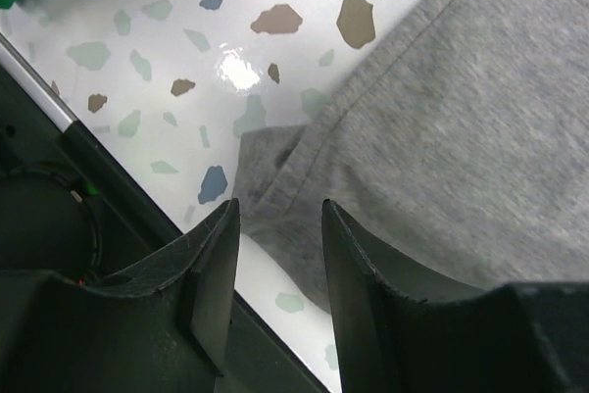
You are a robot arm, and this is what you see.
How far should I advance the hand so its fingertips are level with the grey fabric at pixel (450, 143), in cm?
2.7 cm

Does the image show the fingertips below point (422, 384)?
no

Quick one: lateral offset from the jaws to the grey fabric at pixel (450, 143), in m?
right: 0.071 m

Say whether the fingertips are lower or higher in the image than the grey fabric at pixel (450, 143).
lower

